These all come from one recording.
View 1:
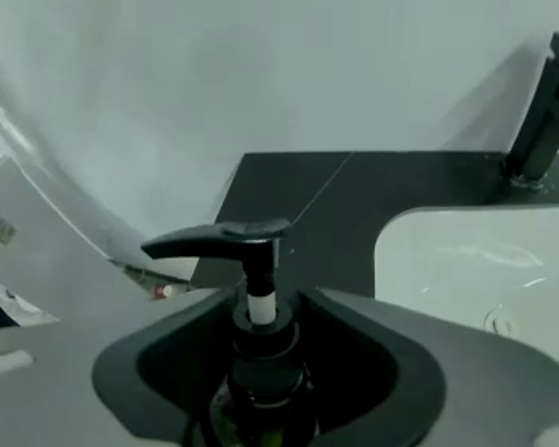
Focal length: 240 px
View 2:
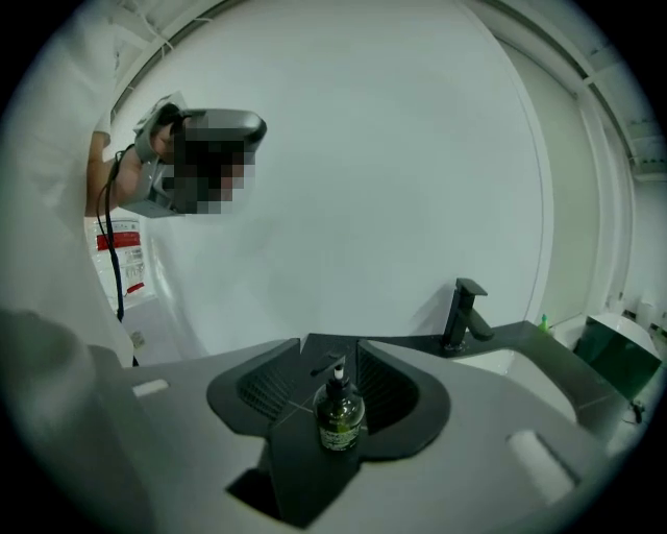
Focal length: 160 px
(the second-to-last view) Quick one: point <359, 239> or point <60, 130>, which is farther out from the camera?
point <60, 130>
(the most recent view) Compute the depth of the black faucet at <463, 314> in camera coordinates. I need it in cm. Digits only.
28.8
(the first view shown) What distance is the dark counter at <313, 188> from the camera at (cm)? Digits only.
29.2
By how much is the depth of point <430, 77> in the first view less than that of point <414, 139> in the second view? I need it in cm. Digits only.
8.9
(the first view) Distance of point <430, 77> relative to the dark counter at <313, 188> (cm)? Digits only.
19.3
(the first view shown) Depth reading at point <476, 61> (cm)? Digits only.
18.5
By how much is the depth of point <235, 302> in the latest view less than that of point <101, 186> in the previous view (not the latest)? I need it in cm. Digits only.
8.0
